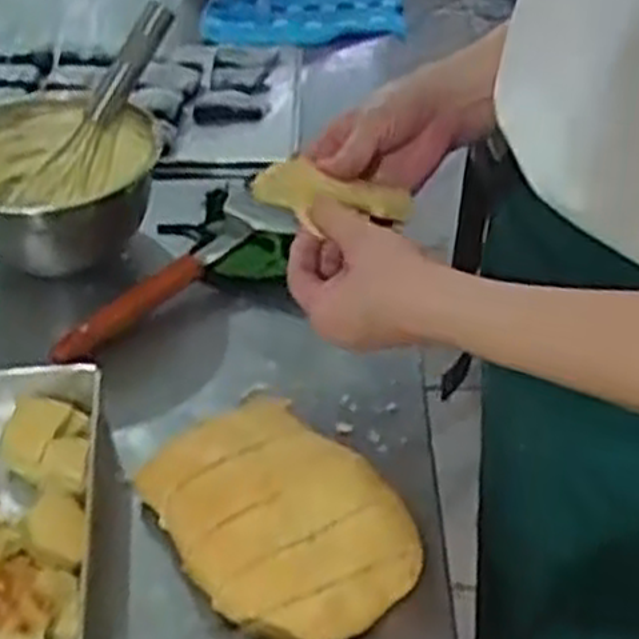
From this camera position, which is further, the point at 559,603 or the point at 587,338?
the point at 559,603

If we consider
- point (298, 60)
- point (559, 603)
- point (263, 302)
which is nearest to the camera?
point (559, 603)

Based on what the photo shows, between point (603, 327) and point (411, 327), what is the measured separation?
107mm

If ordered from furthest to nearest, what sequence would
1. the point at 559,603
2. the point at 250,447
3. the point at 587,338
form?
the point at 559,603
the point at 250,447
the point at 587,338

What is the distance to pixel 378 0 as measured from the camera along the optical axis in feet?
3.998

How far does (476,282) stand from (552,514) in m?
0.200

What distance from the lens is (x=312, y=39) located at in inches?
45.28

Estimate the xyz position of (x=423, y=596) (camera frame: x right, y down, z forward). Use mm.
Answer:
(58, 155, 571)

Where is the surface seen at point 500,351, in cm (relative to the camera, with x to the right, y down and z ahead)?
(9.4, 1.6, 52.6)

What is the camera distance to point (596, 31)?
52.8 cm

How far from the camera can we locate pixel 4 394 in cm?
66.7

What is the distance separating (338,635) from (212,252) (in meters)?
0.343

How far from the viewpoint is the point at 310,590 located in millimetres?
556

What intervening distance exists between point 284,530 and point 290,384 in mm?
149

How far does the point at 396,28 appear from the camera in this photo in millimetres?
1170

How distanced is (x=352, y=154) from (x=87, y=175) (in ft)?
0.877

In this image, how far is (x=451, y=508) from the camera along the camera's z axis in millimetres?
1475

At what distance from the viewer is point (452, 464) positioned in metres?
1.463

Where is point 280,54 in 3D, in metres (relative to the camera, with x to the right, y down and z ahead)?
(-0.042, -0.287, 1.075)

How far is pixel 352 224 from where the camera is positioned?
1.867 ft

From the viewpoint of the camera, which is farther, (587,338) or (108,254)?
(108,254)

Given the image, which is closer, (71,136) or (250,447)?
(250,447)

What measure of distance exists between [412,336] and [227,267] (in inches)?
10.22
